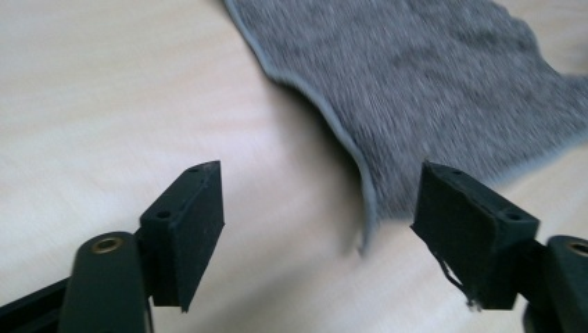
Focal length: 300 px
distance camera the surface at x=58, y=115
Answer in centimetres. 15.0 cm from the camera.
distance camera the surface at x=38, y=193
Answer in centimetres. About 13.2 cm.
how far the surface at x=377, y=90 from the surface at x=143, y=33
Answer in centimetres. Best guess: 15.6 cm.
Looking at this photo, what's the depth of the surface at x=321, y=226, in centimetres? That's 15.4 cm.
